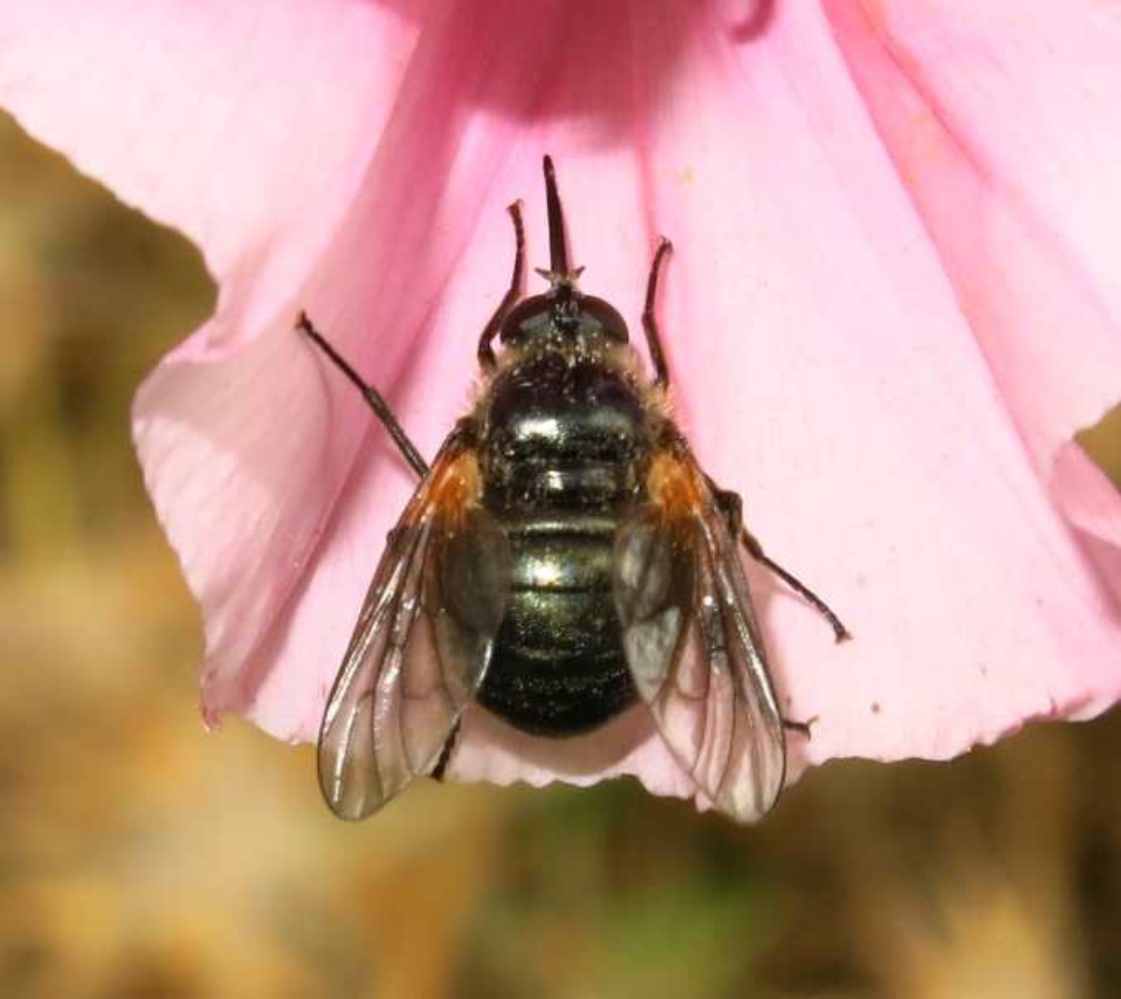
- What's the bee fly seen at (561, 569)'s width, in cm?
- 1.0 cm
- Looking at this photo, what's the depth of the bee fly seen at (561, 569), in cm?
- 4.6 cm
